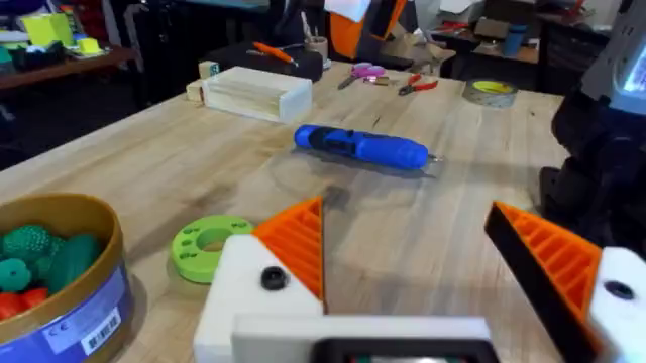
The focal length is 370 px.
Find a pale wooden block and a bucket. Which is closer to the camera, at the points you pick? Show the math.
Pale wooden block: at (256, 93), depth ≈ 68.7 cm
Bucket: at (96, 301), depth ≈ 25.2 cm
Comparison: 25.2 < 68.7
Answer: bucket
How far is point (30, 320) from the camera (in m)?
0.217
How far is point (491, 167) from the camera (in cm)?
56.0
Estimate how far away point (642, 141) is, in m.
0.344
